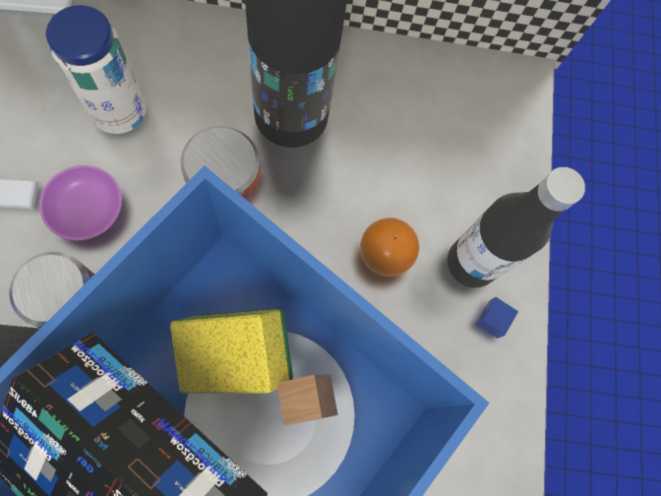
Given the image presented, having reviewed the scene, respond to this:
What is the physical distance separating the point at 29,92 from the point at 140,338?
319mm

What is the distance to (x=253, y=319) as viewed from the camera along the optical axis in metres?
0.526

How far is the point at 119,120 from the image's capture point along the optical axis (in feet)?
2.165

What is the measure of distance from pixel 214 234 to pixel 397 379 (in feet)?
0.787

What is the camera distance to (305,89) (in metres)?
0.584

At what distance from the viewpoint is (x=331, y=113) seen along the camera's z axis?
0.721 m

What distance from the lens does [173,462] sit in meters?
0.411

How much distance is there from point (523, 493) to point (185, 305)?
15.74 inches

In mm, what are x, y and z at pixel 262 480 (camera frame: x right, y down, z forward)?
(-66, 226, 589)

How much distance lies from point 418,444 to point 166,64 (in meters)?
0.512

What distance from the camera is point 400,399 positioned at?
2.074 feet

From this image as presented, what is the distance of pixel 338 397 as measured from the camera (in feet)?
2.019

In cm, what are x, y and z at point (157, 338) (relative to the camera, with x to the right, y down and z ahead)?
(-17.9, 9.3, 62.9)

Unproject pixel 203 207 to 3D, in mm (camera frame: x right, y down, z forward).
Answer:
(-115, -37, 548)

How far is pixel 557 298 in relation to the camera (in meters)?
1.336

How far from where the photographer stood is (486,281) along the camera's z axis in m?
0.648
